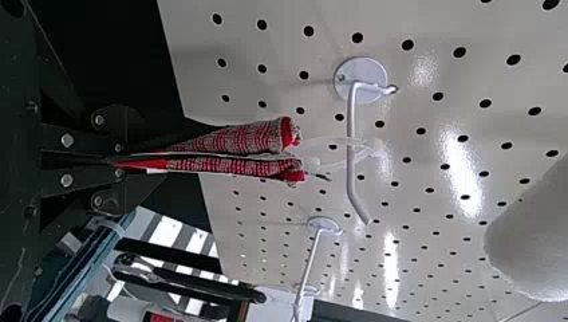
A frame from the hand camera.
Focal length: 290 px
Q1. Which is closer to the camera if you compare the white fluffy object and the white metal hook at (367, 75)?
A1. the white fluffy object

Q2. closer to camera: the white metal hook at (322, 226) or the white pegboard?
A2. the white pegboard

